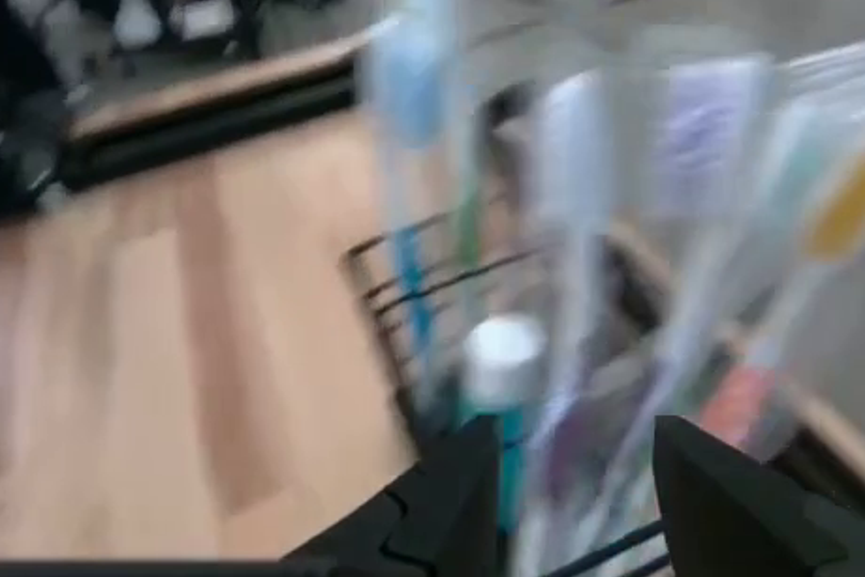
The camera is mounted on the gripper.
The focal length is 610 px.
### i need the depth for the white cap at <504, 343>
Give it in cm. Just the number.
19.4

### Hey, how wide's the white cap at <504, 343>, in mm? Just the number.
24

